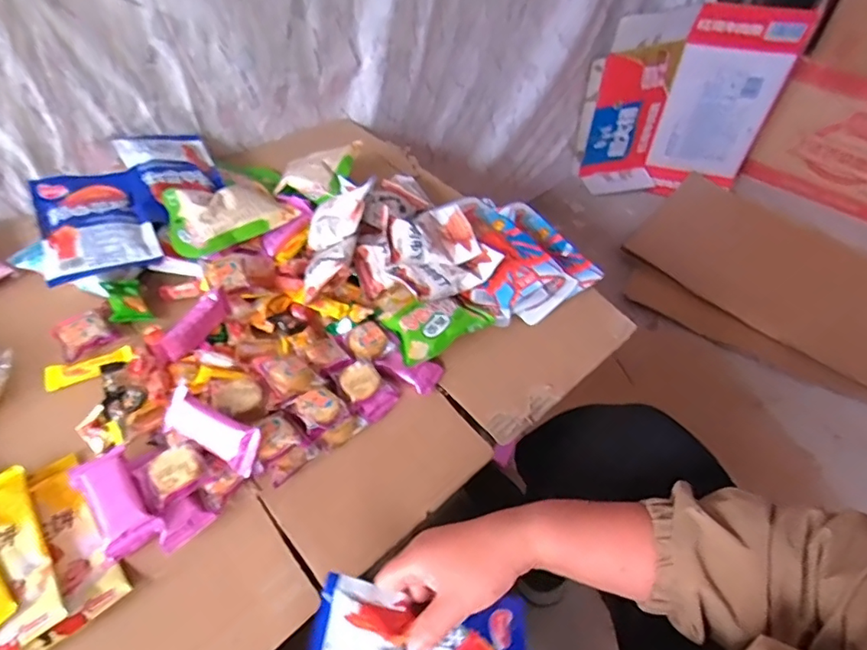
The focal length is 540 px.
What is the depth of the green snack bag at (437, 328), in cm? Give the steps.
Edge pixels: (402, 360), (493, 317)
Real span ≈ 11.9 cm
Span in the image = √((493 - 402)² + (360 - 317)²) = 101 px
Depth = focal length · real span / span in the image = 540 · 11.9 / 101 = 63.6 cm
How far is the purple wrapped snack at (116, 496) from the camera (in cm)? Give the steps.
Edge pixels: (94, 458), (139, 549)
Real span ≈ 8.6 cm
Span in the image = √((139 - 94)² + (549 - 458)²) = 102 px
Depth = focal length · real span / span in the image = 540 · 8.6 / 102 = 45.5 cm
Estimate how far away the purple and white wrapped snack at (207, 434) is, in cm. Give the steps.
Edge pixels: (169, 403), (256, 456)
Real span ≈ 9.4 cm
Span in the image = √((256 - 169)² + (456 - 403)²) = 102 px
Depth = focal length · real span / span in the image = 540 · 9.4 / 102 = 49.8 cm
